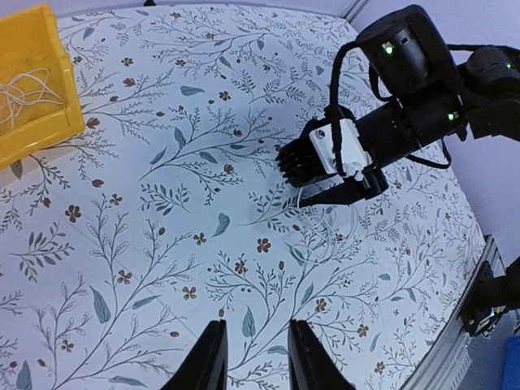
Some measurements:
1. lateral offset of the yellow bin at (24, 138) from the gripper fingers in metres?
Left: 0.216 meters.
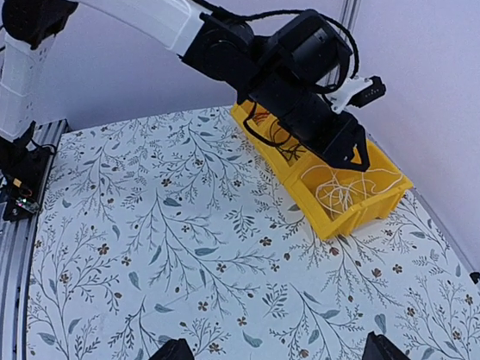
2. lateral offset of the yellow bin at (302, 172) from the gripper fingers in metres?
Right: 0.048 meters.
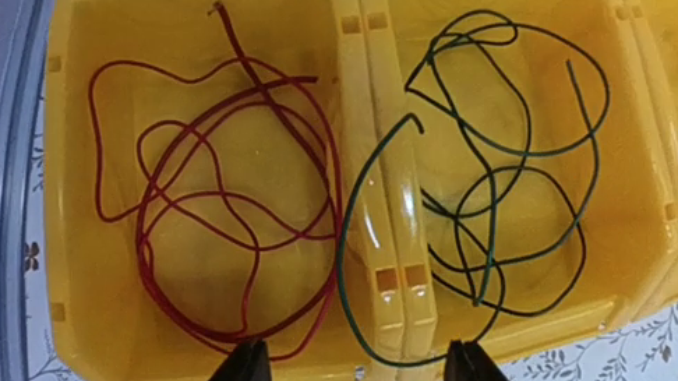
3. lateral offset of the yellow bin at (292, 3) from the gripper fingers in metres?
Left: 0.027 meters.
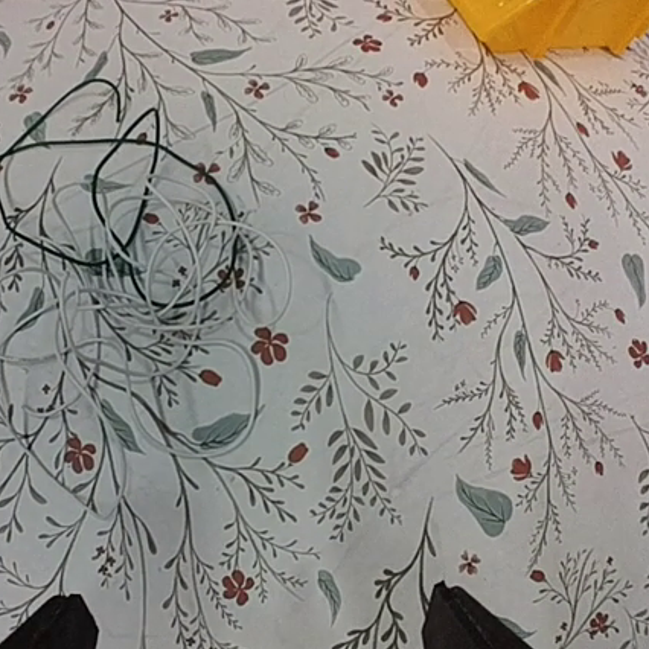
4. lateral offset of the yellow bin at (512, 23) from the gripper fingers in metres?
Right: 0.150 meters.
